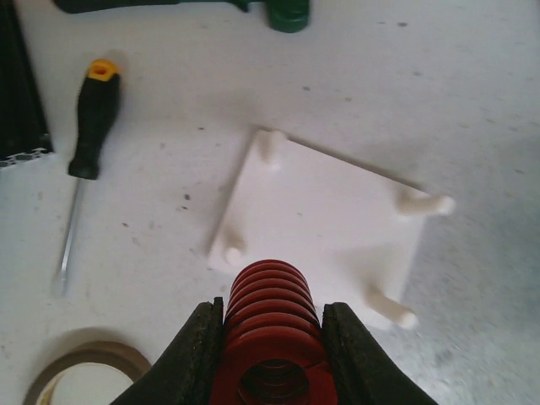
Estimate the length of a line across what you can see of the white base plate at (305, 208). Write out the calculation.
Physical span ~ 16.0 cm
Edges: (232, 195), (411, 260)
Apparent span = sqrt((411 - 232)**2 + (260 - 195)**2) = 190 px
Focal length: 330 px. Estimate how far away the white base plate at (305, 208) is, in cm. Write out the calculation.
Distance from the camera = focal length * physical span / apparent span = 330 * 16.0 / 190 = 27.8 cm
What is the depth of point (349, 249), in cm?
27.1
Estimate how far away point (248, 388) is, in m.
0.088
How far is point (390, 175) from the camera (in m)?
0.290
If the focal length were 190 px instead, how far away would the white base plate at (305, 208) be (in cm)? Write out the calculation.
Distance from the camera = focal length * physical span / apparent span = 190 * 16.0 / 190 = 16.0 cm
